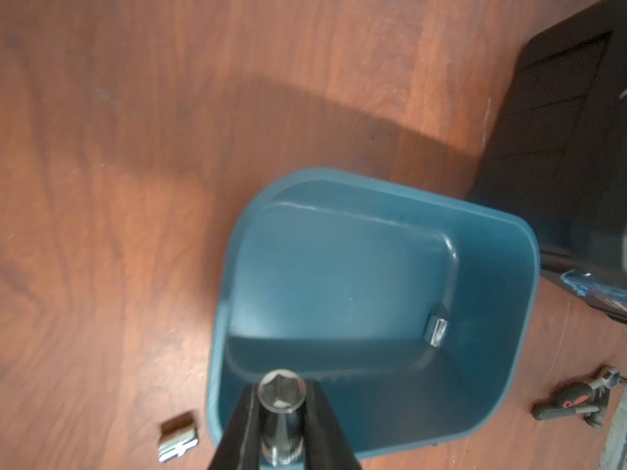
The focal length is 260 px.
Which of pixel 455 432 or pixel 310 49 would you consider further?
pixel 455 432

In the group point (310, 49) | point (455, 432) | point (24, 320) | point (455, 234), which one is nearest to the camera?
point (24, 320)

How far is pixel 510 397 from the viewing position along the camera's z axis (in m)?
0.374

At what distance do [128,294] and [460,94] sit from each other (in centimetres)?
31.3

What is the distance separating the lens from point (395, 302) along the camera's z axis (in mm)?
257

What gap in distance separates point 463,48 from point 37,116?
0.322 metres

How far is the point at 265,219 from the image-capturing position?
0.191 meters

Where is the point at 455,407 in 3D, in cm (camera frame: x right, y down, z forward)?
(11.8, 13.6, 23.5)

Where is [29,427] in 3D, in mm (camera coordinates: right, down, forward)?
(-182, 116, 147)

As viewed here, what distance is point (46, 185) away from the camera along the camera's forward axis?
0.446 ft

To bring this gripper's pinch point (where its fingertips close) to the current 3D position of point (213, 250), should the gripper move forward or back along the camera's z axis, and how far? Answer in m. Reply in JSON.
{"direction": "forward", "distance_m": 0.087}

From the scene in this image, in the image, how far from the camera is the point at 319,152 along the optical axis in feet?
0.672

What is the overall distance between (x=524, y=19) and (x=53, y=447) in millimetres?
506

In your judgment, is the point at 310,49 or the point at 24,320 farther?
the point at 310,49

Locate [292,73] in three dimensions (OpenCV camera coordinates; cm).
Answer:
(-1.6, -10.7, 18.8)

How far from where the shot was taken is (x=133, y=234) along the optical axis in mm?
158

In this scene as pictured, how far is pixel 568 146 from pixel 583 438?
54.0cm

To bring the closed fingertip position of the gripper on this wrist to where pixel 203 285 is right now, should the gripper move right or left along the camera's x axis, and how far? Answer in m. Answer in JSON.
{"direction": "left", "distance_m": 0.069}

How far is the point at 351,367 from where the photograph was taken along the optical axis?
0.243m

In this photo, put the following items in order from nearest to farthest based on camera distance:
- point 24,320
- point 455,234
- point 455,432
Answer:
point 24,320 < point 455,432 < point 455,234

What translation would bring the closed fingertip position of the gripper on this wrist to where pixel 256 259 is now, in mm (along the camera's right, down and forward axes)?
(-32, -34, 99)

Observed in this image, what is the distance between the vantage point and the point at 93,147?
0.470ft

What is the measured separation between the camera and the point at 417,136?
0.243 m

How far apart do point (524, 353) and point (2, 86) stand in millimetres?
545

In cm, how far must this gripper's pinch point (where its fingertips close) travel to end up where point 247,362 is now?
12.1

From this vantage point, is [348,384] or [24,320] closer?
[24,320]

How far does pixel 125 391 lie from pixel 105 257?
90 millimetres
